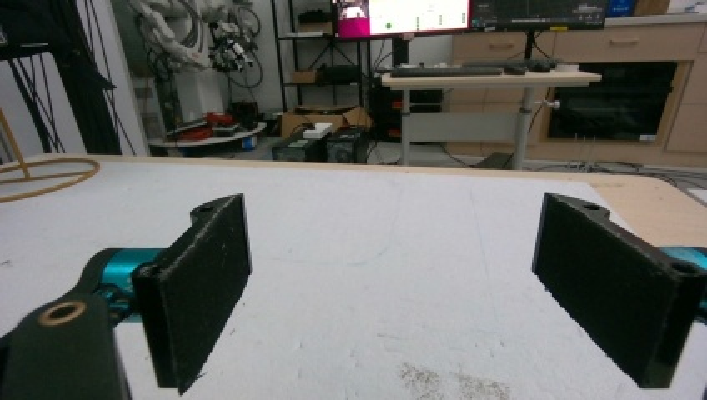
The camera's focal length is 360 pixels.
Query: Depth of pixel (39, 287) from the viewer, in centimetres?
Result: 25.2 centimetres
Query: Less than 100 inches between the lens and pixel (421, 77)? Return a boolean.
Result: true
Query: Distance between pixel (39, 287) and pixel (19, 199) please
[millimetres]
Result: 231 millimetres
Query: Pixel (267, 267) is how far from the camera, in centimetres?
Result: 26.6 centimetres
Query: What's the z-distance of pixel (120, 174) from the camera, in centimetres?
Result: 46.4 centimetres
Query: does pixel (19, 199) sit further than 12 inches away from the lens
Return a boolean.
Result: true
